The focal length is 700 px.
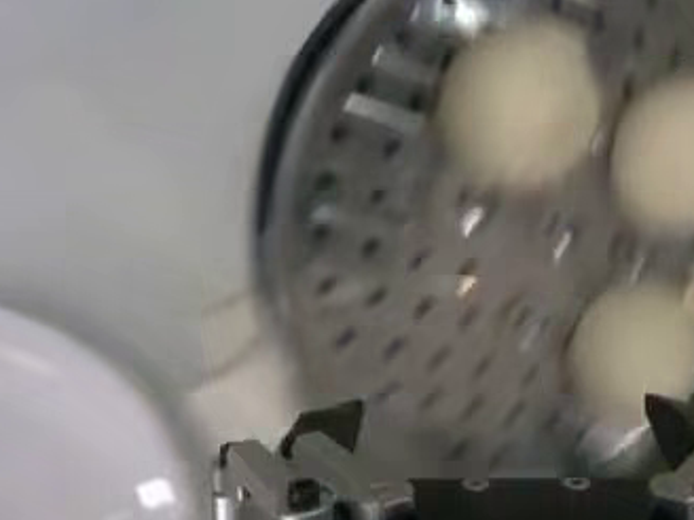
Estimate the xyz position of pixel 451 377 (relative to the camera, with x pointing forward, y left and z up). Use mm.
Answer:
(354, -54, -60)

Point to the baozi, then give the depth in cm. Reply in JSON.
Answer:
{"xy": [519, 100], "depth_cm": 29.2}

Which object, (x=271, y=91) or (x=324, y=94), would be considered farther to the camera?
(x=271, y=91)

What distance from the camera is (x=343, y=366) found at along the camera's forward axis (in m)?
0.34

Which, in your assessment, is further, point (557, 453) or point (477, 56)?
point (557, 453)

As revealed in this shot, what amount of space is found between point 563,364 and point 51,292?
0.999ft

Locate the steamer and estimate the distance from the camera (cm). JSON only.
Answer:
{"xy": [324, 170], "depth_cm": 31.5}

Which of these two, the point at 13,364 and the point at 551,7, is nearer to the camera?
the point at 551,7

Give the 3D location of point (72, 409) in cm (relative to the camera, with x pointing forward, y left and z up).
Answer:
(45.7, 16.2, -9.0)

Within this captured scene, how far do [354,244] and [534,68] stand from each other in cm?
11.3

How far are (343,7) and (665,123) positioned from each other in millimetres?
169

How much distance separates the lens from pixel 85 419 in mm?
460

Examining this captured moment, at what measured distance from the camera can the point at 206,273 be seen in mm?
467

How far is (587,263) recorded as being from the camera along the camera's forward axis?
35.3 centimetres

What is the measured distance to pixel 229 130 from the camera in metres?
0.45

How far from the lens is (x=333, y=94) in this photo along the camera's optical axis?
0.988 ft

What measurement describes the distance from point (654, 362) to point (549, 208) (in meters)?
0.10

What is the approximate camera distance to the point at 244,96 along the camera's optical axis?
447mm

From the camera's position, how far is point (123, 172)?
0.45m
